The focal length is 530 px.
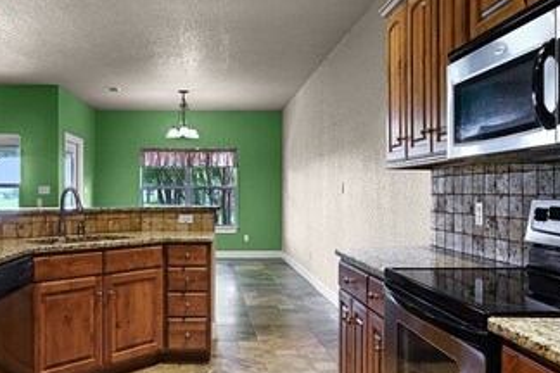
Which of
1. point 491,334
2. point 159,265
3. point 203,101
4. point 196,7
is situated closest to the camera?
point 491,334

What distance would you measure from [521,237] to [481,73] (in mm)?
750

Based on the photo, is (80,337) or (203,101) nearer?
(80,337)

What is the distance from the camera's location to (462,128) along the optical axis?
7.19 feet

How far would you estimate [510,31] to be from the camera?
185 centimetres

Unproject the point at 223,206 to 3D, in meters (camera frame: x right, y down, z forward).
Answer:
(-1.06, 0.37, 9.75)

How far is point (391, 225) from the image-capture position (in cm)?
401

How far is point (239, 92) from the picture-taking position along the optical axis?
26.5 feet

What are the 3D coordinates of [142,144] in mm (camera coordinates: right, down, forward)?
(-2518, -767, 9461)

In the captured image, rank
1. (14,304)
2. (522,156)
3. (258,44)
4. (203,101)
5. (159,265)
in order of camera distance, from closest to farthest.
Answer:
(522,156) → (14,304) → (159,265) → (258,44) → (203,101)

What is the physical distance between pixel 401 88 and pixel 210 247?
1755mm

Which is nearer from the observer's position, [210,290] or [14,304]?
[14,304]

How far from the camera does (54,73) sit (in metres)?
6.45

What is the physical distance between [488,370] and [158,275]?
2610 mm

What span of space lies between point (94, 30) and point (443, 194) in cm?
349

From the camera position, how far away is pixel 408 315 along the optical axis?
1883mm

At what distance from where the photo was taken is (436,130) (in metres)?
2.47

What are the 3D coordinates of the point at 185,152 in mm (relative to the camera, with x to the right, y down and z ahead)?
(-1738, -608, 9558)

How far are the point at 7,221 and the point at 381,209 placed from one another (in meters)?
2.75

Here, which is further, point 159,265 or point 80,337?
point 159,265

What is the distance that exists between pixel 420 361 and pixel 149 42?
14.4ft

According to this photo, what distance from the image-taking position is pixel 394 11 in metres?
3.00

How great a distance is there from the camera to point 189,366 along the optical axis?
142 inches
